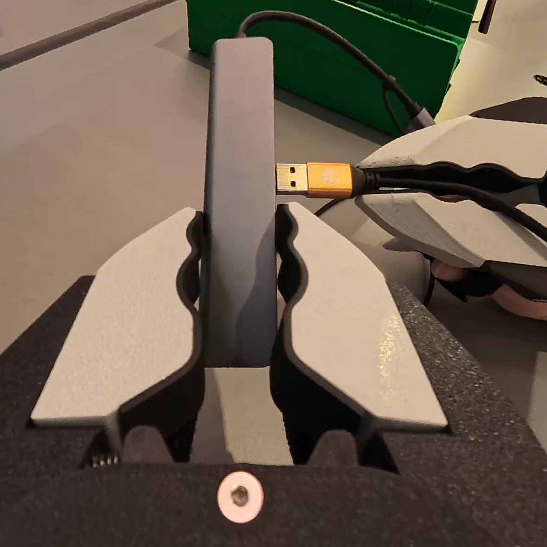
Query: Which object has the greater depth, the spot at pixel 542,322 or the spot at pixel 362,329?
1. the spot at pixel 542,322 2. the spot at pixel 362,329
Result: 1
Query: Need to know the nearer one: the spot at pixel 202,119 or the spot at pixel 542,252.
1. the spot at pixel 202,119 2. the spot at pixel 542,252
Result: 2
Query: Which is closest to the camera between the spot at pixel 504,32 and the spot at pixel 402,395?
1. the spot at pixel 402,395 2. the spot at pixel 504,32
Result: 1
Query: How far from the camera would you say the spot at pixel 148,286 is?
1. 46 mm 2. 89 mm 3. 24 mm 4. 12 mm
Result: 2
